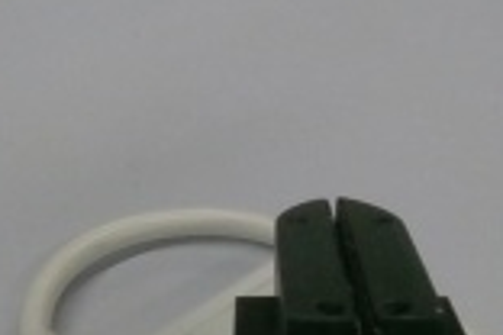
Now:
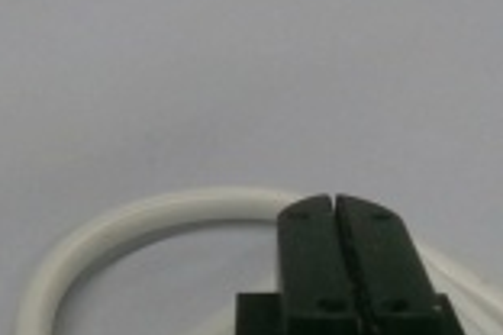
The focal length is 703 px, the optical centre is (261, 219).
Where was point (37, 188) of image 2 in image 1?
[34, 205]
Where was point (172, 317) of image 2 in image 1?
[152, 317]
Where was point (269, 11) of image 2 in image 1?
[239, 56]
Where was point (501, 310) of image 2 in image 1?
hidden
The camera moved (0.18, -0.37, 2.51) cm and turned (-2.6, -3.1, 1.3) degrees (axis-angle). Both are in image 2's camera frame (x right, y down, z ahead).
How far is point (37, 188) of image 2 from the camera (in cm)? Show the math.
Same point in image 1: (34, 205)
Lens distortion: small
Without the rotation = (34, 205) rotated by (2.6, 3.1, -1.3) degrees = (74, 178)
Shift in x = 74 - 37 = 37 px
Pixels from centre = 74 - 261 = -187 px
Depth = (focal length * move right - pixels from centre * move ahead) / shift = (703 * 0.18 - (-187) * 2.51) / 37 = (126.54 - (-469.37)) / 37 = 595.91 / 37 = 16.1 cm
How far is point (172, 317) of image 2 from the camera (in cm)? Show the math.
Same point in image 1: (152, 317)
Lens distortion: small
Without the rotation = (152, 317) rotated by (2.6, 3.1, -1.3) degrees = (193, 286)
Shift in y = 286 - 317 = -31 px
Pixels from centre = 286 - 219 = 67 px
Depth = (focal length * move down - pixels from centre * move ahead) / shift = (703 * (-0.37) - 67 * 2.51) / (-31) = (-260.11 - 168.17) / (-31) = -428.28 / (-31) = 13.8 cm
